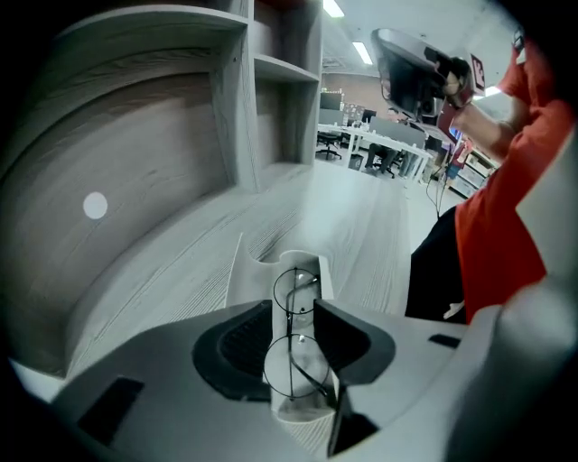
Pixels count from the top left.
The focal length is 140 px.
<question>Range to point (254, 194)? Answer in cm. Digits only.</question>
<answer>29.9</answer>
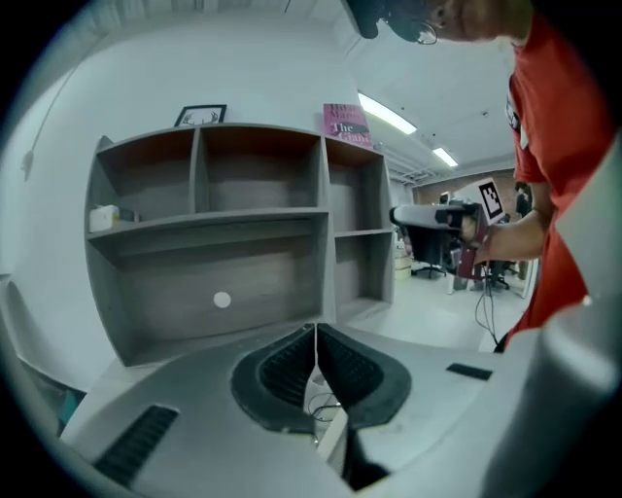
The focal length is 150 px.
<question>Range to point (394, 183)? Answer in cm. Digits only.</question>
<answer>377.4</answer>
